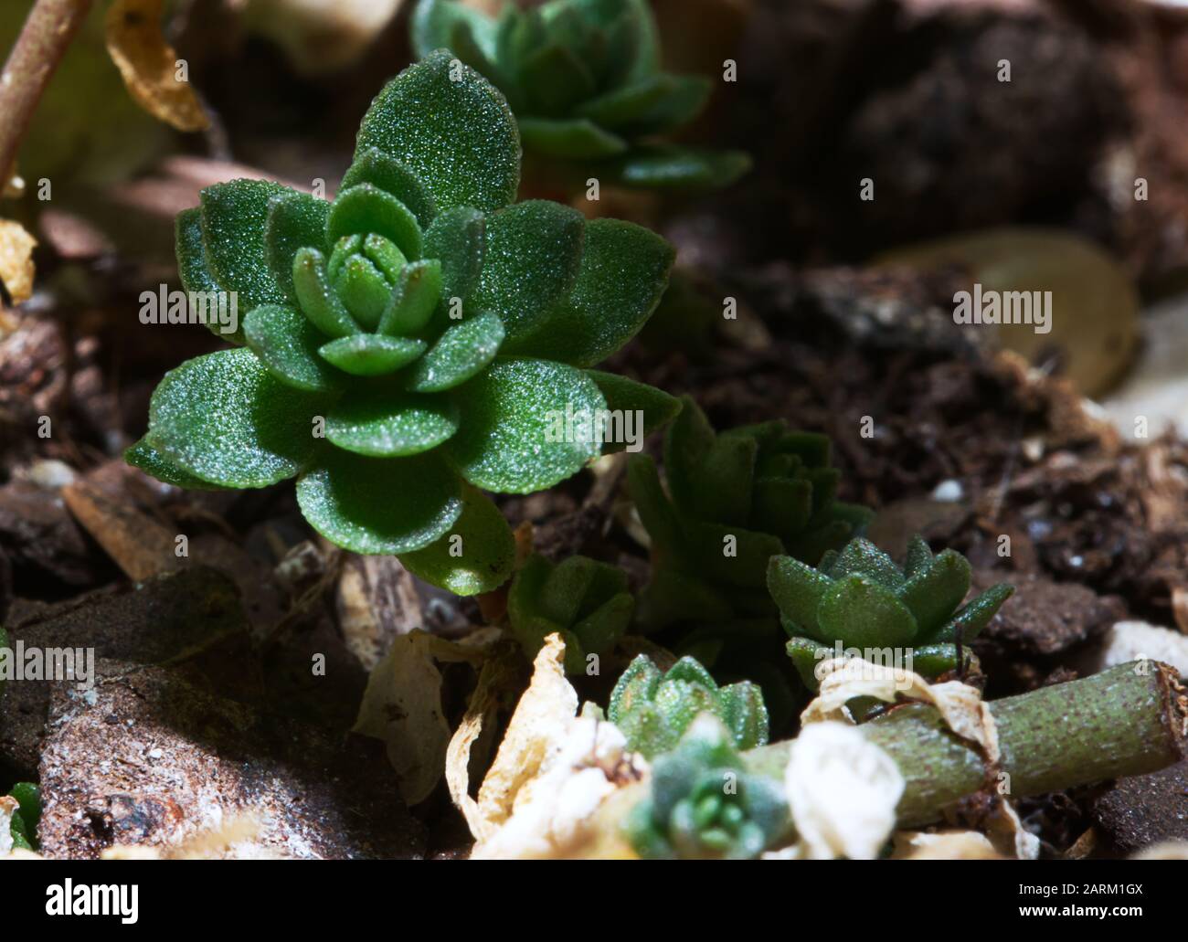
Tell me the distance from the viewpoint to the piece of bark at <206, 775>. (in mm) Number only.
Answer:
106
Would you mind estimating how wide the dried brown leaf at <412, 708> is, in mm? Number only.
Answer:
5
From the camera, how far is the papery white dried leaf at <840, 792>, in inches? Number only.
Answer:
3.5
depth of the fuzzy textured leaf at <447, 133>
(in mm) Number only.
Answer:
106
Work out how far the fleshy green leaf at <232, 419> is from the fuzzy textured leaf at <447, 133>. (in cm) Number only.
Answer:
2.2
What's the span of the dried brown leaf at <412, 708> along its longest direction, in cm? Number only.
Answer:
1.1
